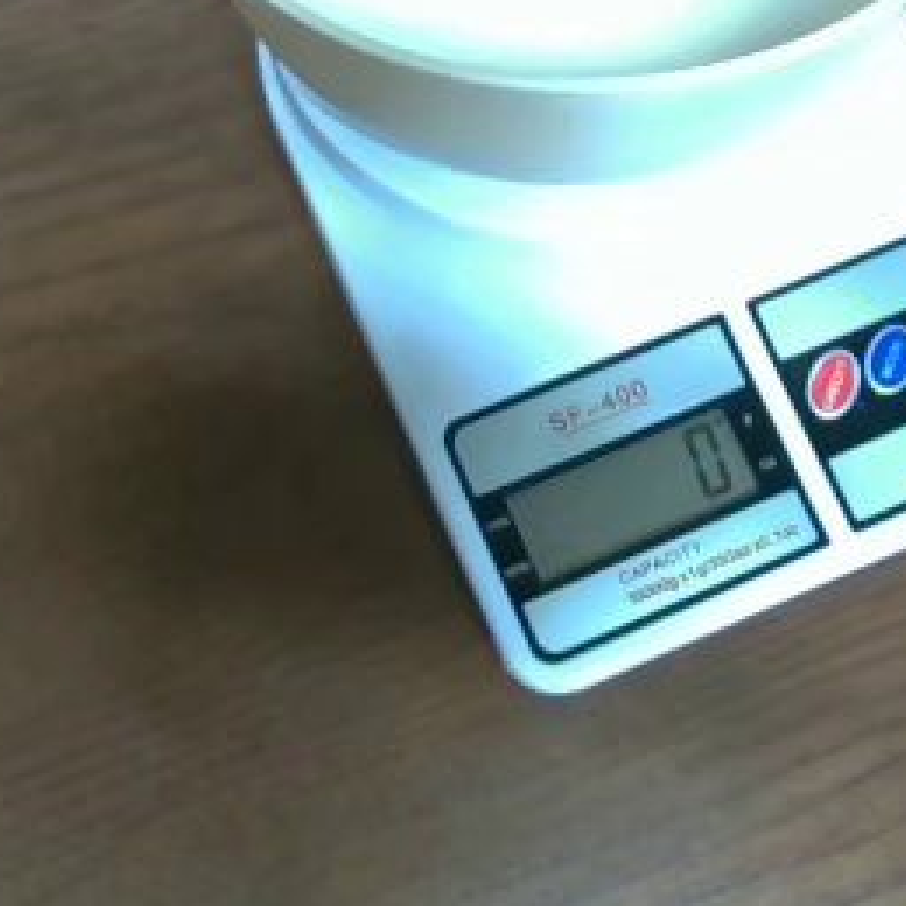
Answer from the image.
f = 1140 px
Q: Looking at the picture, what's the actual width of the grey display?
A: 19mm
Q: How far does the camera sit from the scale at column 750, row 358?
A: 249mm
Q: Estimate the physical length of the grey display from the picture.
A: 51mm
